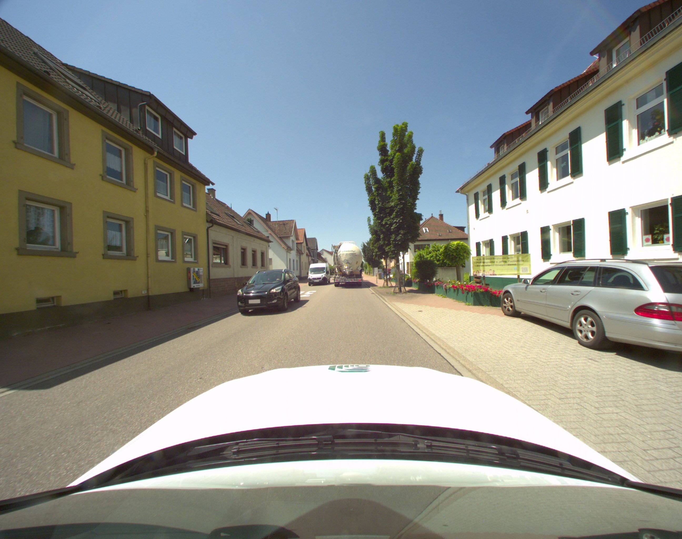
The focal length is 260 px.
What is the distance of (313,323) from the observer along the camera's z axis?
727 cm

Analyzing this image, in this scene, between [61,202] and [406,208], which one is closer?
[61,202]

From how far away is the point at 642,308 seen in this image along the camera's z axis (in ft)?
11.2

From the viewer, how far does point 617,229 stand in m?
8.81

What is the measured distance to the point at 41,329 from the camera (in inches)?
269

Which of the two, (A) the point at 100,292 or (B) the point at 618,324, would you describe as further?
(A) the point at 100,292

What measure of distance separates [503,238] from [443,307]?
31.4 ft

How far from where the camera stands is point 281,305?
1021cm

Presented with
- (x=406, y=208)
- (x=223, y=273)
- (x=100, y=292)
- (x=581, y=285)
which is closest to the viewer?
(x=581, y=285)

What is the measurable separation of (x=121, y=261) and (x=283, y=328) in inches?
286

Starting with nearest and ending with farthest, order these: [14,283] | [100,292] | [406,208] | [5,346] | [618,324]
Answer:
1. [618,324]
2. [5,346]
3. [14,283]
4. [100,292]
5. [406,208]

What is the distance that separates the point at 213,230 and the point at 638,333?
1739 centimetres

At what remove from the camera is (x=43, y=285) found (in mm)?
6903

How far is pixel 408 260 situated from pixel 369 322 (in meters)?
37.3

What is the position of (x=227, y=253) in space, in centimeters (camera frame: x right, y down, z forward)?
(-815, -98, 1760)

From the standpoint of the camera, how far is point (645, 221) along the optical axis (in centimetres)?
852

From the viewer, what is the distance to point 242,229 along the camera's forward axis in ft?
64.1

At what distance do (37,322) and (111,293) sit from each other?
2246 mm

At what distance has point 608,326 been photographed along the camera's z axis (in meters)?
3.87

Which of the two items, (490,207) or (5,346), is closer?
(5,346)

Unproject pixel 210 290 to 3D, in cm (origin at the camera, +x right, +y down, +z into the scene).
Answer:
(-792, 131, 1498)

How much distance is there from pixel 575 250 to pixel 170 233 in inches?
704

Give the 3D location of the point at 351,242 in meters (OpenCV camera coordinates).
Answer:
(0.45, -2.08, 21.35)
